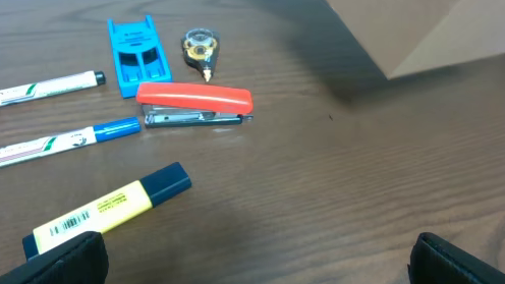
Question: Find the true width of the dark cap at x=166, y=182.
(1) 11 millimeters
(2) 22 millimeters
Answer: (2) 22 millimeters

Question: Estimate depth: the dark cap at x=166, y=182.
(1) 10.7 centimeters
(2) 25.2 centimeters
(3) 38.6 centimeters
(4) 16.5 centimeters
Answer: (2) 25.2 centimeters

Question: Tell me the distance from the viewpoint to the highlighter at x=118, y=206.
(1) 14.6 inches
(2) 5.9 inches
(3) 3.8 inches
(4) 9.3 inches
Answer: (4) 9.3 inches

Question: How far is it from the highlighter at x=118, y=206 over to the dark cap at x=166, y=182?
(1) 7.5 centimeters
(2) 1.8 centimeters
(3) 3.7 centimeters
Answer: (3) 3.7 centimeters

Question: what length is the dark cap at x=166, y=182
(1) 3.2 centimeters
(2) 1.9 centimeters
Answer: (1) 3.2 centimeters

